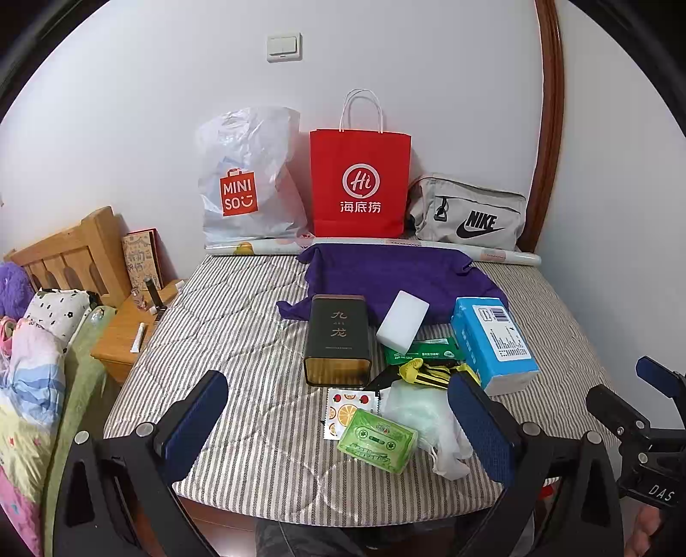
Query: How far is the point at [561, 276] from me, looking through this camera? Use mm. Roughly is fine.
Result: The camera is 605 mm from the point at [561, 276].
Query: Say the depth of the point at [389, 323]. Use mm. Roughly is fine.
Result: 360 mm.
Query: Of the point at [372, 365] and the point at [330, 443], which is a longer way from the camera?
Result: The point at [372, 365] is the more distant one.
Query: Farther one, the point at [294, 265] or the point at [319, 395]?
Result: The point at [294, 265] lies farther out.
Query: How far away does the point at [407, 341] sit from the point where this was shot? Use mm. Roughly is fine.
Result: The camera is 348 mm from the point at [407, 341].
